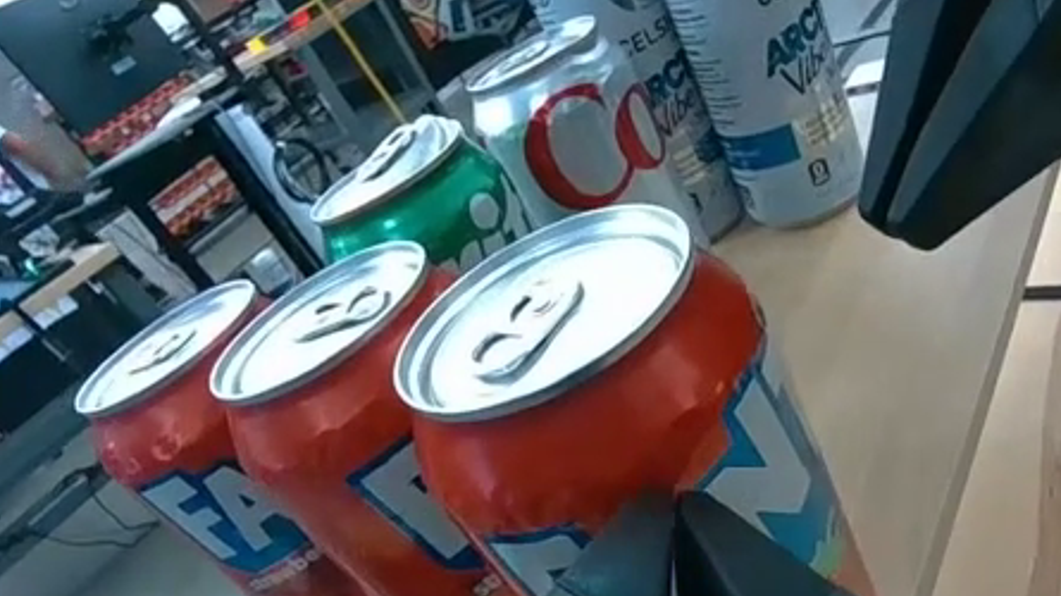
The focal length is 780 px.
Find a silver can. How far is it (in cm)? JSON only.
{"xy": [745, 5], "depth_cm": 28.8}
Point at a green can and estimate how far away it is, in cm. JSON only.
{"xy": [427, 196], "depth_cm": 22.6}
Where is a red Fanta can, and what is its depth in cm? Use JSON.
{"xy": [597, 387], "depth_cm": 10.5}
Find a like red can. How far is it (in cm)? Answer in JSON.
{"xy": [146, 401], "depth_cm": 18.5}
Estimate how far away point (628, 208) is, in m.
0.137
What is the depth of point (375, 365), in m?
0.145
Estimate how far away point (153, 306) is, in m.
2.561
